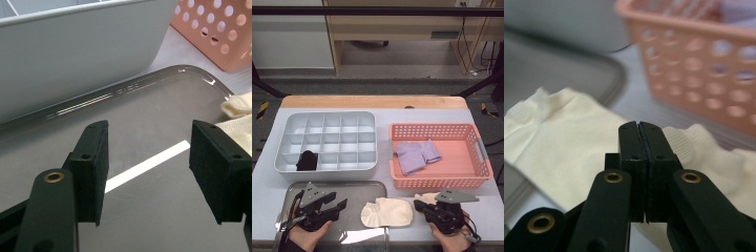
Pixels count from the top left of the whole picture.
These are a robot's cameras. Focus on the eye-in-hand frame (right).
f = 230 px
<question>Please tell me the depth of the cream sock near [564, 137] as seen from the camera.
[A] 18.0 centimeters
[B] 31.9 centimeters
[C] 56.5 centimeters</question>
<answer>[A]</answer>
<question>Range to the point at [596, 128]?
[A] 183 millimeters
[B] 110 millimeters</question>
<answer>[A]</answer>
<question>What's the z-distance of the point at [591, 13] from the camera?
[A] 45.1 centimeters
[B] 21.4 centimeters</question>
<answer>[B]</answer>
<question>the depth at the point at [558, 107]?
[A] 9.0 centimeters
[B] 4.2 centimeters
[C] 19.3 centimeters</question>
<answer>[C]</answer>
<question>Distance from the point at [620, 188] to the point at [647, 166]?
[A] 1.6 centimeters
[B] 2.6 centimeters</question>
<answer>[A]</answer>
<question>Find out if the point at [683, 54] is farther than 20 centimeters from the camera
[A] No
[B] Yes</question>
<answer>[A]</answer>
